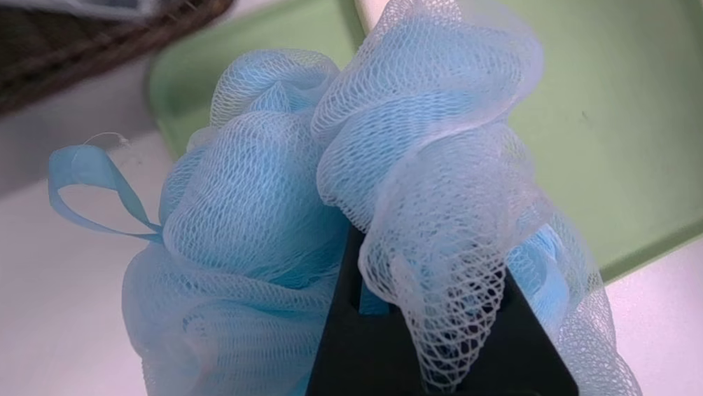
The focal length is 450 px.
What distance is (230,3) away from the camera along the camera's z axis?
0.216 metres

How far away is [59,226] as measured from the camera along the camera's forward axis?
1.007 feet

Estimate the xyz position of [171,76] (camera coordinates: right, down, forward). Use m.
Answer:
(-0.119, -0.081, 0.305)

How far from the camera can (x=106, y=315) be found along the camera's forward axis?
30.8cm

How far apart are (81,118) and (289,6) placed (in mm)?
158

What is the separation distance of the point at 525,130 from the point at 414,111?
0.222 metres

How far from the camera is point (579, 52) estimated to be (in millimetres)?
318

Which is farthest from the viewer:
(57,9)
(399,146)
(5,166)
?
(5,166)

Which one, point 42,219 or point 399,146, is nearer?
point 399,146

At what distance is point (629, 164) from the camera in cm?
32.0

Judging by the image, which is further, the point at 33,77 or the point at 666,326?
the point at 666,326

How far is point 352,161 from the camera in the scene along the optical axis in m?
0.126

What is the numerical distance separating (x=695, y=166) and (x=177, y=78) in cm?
37.8

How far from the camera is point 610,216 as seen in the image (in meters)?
0.320

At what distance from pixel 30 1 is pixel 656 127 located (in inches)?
16.80

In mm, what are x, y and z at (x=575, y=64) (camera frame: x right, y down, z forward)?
(163, -97, 317)

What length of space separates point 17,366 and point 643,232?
443 millimetres

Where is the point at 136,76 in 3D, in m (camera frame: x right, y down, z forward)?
(-0.144, -0.082, 0.308)

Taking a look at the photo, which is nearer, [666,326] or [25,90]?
[25,90]

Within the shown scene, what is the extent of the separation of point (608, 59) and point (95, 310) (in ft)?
1.311

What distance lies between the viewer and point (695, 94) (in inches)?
12.65

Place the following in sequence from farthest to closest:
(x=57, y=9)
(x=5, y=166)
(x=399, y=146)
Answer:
1. (x=5, y=166)
2. (x=57, y=9)
3. (x=399, y=146)

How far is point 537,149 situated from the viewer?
316 millimetres
